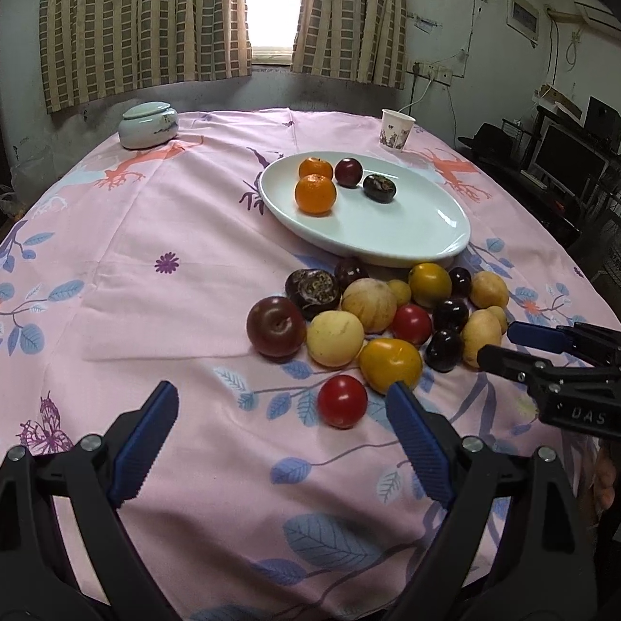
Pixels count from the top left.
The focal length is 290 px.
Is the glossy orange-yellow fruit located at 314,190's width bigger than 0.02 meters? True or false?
True.
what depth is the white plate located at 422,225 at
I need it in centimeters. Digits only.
32.1
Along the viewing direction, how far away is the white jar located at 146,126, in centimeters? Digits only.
47.0
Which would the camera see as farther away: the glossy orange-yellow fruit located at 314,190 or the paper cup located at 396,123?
paper cup
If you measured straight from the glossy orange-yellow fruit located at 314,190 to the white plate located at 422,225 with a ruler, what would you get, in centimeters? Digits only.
14.3
